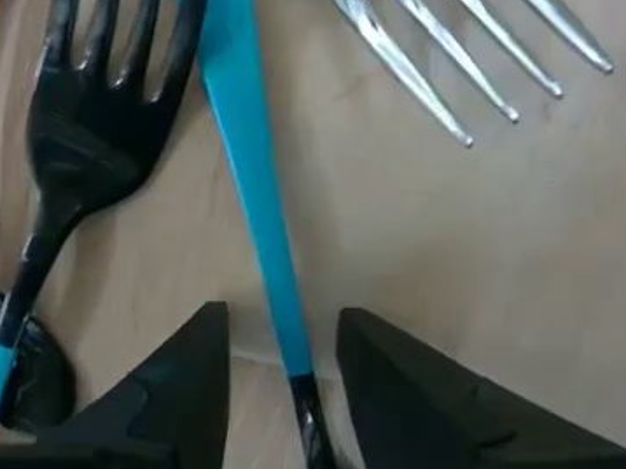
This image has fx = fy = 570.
**Which would survive longer if the image were gradually cropped from the left: the slim teal handle at (242, 137) or the dark fork at (93, 102)?**
the slim teal handle

**A cursor meant for the slim teal handle at (242, 137) was placed on the dark fork at (93, 102) by mistake. Which direction, as seen in this photo, corrects it: right or left?**
right

